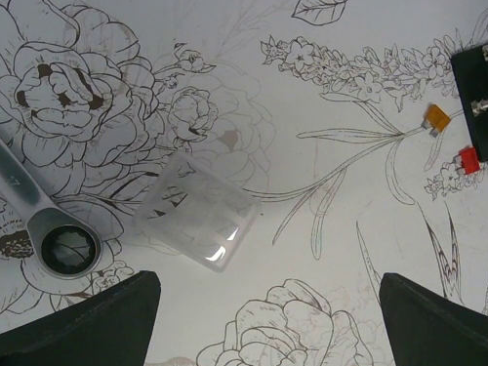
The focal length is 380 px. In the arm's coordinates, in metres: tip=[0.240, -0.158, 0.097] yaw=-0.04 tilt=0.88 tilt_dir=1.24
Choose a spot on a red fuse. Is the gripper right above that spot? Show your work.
Red fuse: pixel (468, 164)
Spot straight below the gripper: (214, 255)
Offset right in the image ≈ 0.200 m
Offset up in the image ≈ 0.063 m
Image right, in the arm's axes = (cos(yaw), sin(yaw)) = (cos(-0.04), sin(-0.04)) = (0.999, -0.040)
Image up, in the arm's axes = (-sin(yaw), cos(yaw)) = (0.040, 0.999)
Move = offset right × image right + offset up × image up = 0.200 × (0.999, -0.040) + 0.063 × (0.040, 0.999) = (0.202, 0.055) m
Target = tip + move = (0.240, -0.158) + (0.202, 0.055) = (0.442, -0.103) m
Distance to move = √(0.202² + 0.055²) = 0.209 m
Lined up (within 0.02 m)? 0.209 ≥ 0.02, so no
